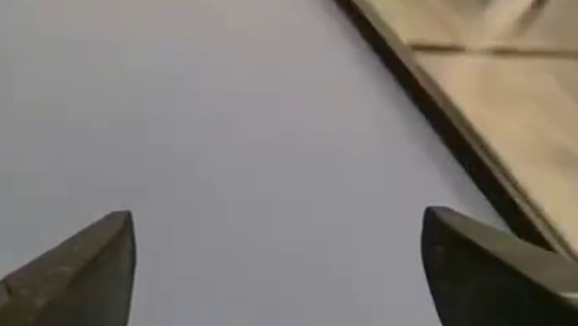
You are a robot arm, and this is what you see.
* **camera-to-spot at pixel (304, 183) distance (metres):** 0.349
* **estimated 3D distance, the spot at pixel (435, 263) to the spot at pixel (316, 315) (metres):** 0.192
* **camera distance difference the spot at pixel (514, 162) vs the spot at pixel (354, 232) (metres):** 1.839
